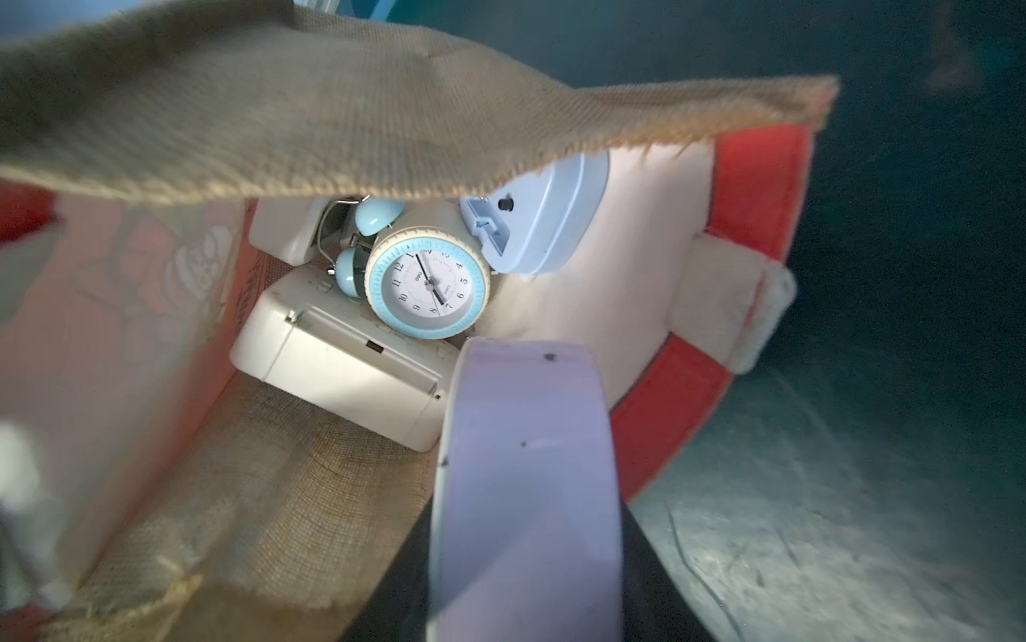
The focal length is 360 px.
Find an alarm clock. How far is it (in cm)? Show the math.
Location: (425, 270)
Opposite edges: (336, 267), (490, 270)
Size in the image = sqrt((490 - 336)^2 + (270 - 267)^2) = 154 px
Actual size ≈ 9.0 cm
Depth = focal length * actual size / size in the image = 360 * 9.0 / 154 = 21.0 cm
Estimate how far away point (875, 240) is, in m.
0.133
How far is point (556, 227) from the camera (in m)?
0.179
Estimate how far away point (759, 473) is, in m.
0.155
